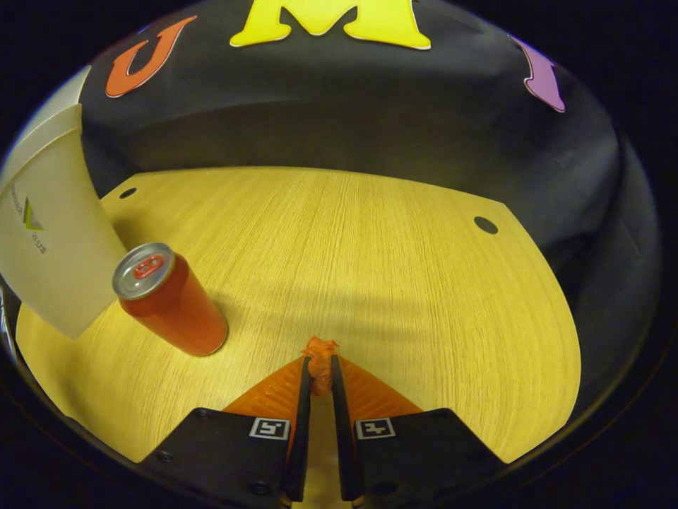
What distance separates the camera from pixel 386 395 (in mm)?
86

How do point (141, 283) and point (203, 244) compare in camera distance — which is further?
point (203, 244)

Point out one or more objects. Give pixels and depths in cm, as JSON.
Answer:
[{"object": "crumpled paper", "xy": [320, 351], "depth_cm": 14.1}]

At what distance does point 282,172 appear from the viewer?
1.471 ft

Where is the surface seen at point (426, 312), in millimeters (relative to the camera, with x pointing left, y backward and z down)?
(-96, -225, 70)

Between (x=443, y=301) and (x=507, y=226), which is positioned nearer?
(x=443, y=301)

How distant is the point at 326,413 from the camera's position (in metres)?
0.134

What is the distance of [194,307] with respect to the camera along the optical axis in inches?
5.07

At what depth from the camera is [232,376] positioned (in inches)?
6.05

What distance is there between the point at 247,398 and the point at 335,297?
6.33 inches

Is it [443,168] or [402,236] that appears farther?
[443,168]

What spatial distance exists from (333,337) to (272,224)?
0.669 ft

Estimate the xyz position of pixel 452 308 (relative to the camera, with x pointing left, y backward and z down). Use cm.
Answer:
(-13.2, -23.0, 6.9)

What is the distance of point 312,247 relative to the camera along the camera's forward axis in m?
0.285

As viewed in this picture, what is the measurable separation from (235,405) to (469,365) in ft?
0.712

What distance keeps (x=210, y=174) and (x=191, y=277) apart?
439 millimetres

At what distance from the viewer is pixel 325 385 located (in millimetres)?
109

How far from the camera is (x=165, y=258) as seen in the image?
11.1 cm
